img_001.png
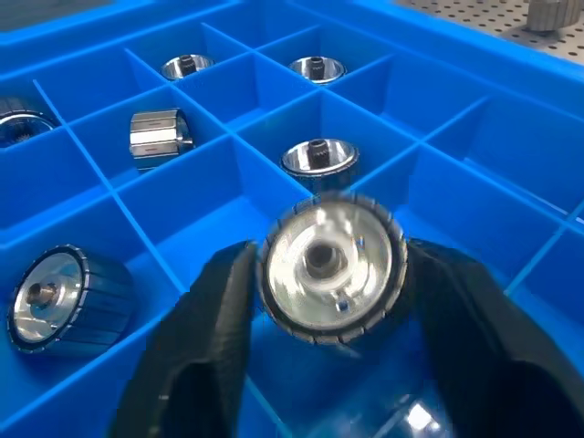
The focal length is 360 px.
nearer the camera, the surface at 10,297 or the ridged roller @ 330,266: The ridged roller @ 330,266
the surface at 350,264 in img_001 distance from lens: 9 cm
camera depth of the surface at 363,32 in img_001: 19 cm
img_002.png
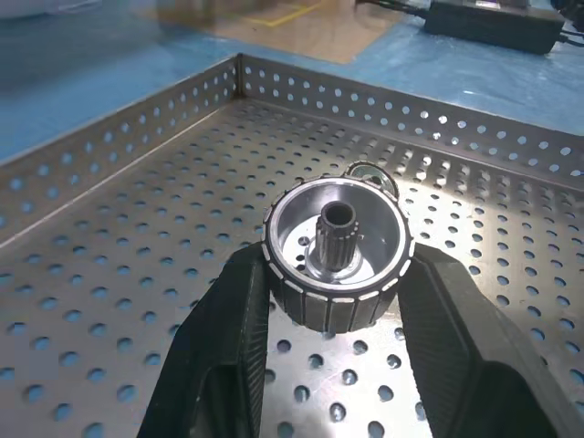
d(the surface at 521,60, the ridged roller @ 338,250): 56 cm
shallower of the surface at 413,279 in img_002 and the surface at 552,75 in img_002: The surface at 413,279 in img_002
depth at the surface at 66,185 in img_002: 21 cm
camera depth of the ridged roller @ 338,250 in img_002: 9 cm
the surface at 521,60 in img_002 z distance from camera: 49 cm
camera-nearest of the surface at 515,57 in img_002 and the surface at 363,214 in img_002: The surface at 363,214 in img_002
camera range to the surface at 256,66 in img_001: 20 cm
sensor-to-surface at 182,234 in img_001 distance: 16 cm
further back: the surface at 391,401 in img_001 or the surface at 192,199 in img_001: The surface at 192,199 in img_001
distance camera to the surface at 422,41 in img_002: 53 cm
